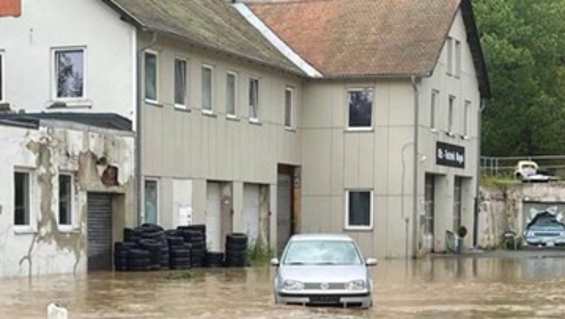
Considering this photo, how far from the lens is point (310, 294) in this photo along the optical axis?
2195 centimetres

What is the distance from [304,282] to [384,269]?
16.9m

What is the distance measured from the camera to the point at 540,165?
69414 millimetres

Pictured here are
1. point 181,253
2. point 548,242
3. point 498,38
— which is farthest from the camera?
point 498,38

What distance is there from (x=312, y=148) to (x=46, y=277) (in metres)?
18.7

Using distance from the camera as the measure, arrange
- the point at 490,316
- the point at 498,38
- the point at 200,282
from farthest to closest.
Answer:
the point at 498,38 > the point at 200,282 > the point at 490,316

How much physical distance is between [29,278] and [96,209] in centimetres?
461

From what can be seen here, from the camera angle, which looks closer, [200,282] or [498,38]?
[200,282]

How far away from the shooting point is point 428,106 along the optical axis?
48756 mm

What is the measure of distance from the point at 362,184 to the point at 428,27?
22.3ft

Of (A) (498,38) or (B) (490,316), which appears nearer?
(B) (490,316)

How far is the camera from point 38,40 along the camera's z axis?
3694 centimetres

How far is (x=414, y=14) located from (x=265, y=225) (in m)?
11.1

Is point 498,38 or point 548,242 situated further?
point 498,38

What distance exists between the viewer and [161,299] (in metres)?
24.6

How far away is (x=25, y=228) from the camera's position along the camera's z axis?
31.2 m

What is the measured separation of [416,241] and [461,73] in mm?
9304

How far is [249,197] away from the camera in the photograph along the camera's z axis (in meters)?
44.0

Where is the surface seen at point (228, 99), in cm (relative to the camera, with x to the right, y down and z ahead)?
(-180, -201, 4206)

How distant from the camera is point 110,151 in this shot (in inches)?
1362

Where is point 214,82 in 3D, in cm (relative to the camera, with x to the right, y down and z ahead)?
(-222, -253, 4095)

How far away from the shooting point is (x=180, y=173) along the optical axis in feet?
126

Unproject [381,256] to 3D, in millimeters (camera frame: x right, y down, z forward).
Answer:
(3740, 3687, 47308)
